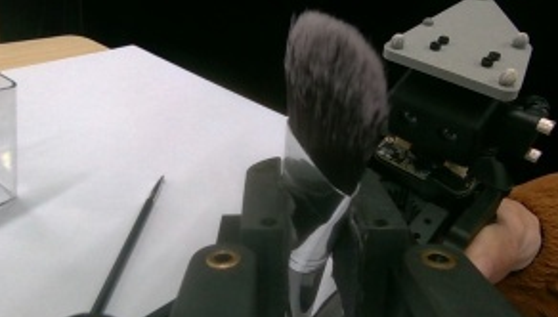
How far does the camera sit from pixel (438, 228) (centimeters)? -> About 18.0 centimeters.
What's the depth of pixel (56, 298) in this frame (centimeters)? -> I'd estimate 22.6 centimeters.
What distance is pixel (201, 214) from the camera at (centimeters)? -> The depth is 32.6 centimeters.
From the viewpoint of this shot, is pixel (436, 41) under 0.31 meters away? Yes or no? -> yes
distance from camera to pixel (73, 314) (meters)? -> Depth: 0.226 meters.
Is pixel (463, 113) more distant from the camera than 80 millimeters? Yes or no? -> yes
